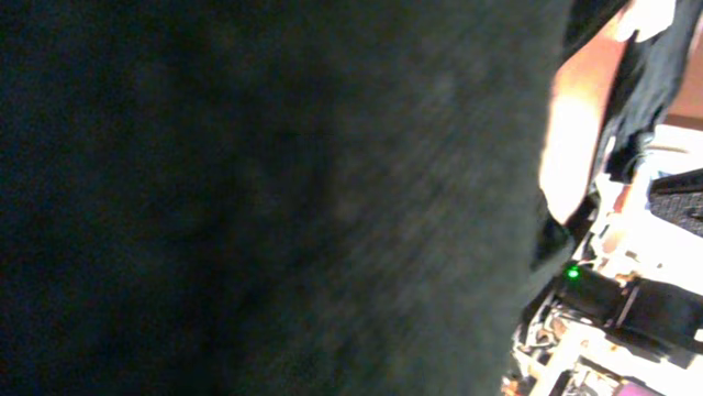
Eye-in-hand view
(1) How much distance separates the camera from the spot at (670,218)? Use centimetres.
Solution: The depth is 20.2 cm.
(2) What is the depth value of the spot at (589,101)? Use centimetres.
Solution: About 35.3 cm from the camera.
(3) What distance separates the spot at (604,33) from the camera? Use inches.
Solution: Close to 12.1 in.
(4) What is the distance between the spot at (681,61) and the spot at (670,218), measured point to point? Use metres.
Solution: Estimated: 0.585 m.
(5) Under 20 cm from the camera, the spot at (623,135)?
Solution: no
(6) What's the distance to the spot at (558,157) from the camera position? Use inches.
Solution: 13.7 in or so.
